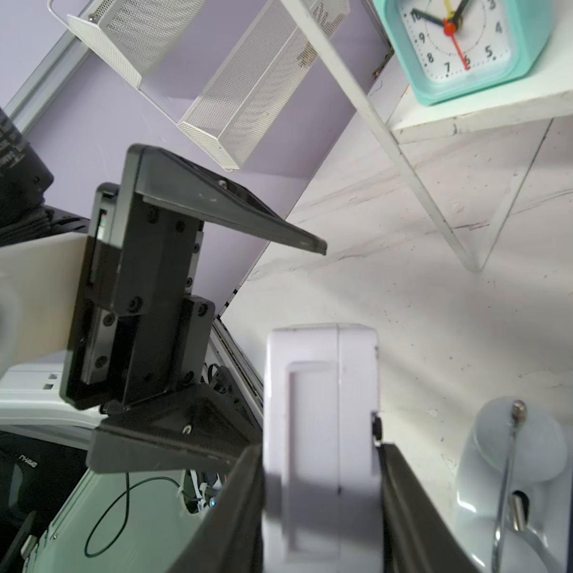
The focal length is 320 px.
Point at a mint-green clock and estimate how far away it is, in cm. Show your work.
Location: (465, 44)
Opposite edges: (395, 52), (539, 52)
Size in the image = 539 − 395 = 144 px
Real size ≈ 6.6 cm
Distance from the camera = focal length × real size / size in the image = 320 × 6.6 / 144 = 14.7 cm
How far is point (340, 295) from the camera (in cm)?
41.7
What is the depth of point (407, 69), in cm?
17.5
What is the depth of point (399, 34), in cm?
16.5
